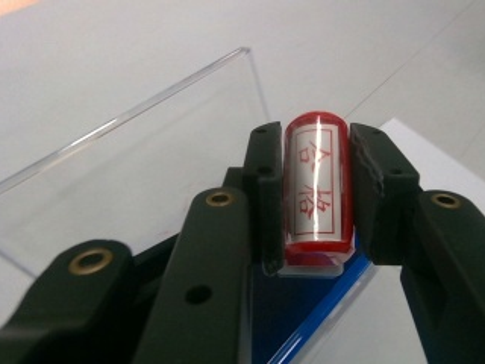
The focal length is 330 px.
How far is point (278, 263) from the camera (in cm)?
9.3
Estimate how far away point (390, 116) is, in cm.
27.7
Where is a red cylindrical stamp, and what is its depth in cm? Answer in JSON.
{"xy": [317, 197], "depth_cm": 10.1}
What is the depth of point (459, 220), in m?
0.07
